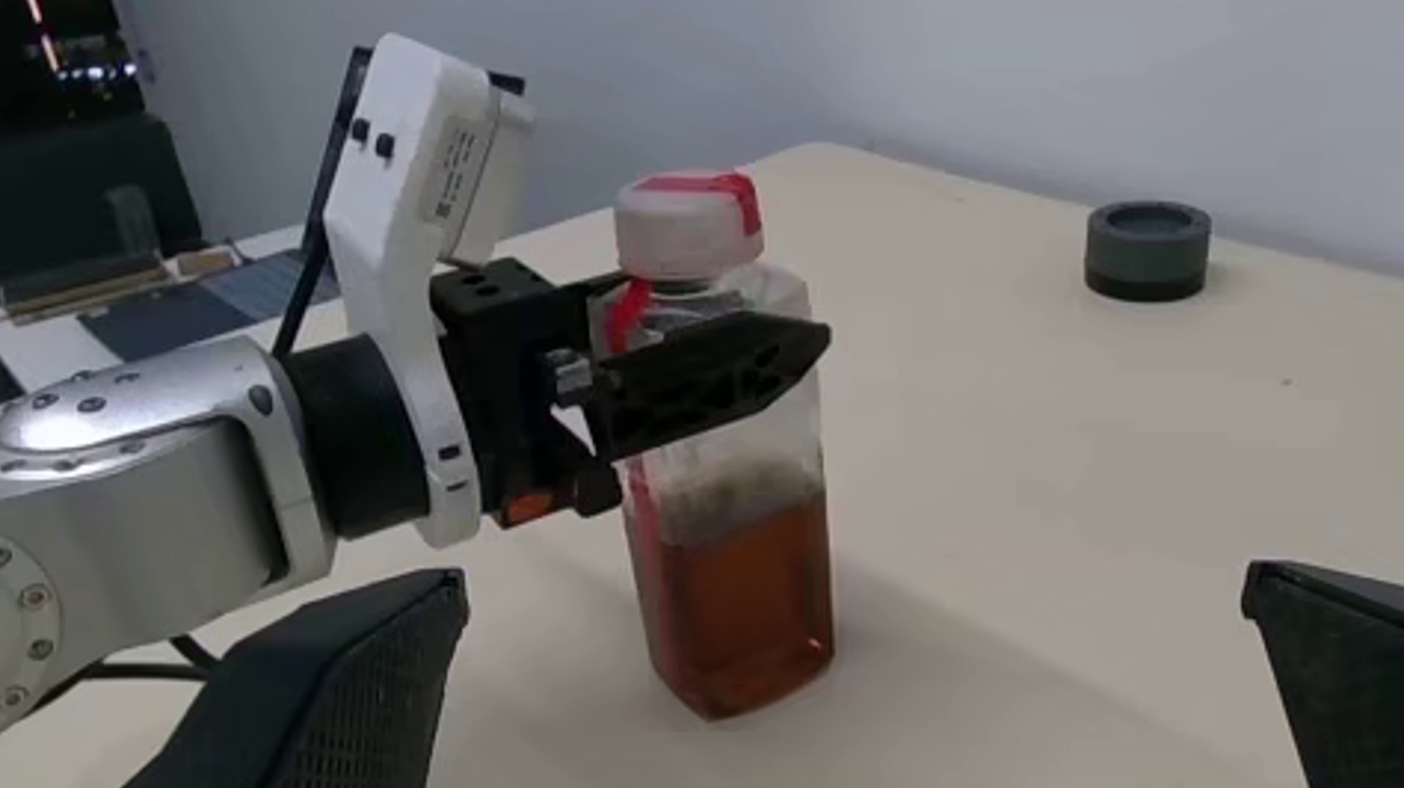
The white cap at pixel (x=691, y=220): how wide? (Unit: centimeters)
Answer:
The span of the white cap at pixel (x=691, y=220) from edge to edge is 4 centimeters.
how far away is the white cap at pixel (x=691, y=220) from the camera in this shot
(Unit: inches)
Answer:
The distance from the camera to the white cap at pixel (x=691, y=220) is 11 inches.
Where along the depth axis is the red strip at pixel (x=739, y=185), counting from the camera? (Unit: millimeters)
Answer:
The z-distance from the camera to the red strip at pixel (x=739, y=185) is 290 millimeters.
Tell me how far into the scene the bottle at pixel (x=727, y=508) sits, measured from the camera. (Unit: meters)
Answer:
Along the camera's viewing axis, the bottle at pixel (x=727, y=508) is 0.32 meters out.
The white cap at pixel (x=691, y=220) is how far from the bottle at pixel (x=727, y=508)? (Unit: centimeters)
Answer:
A straight line from the bottle at pixel (x=727, y=508) to the white cap at pixel (x=691, y=220) would be 8 centimeters long.
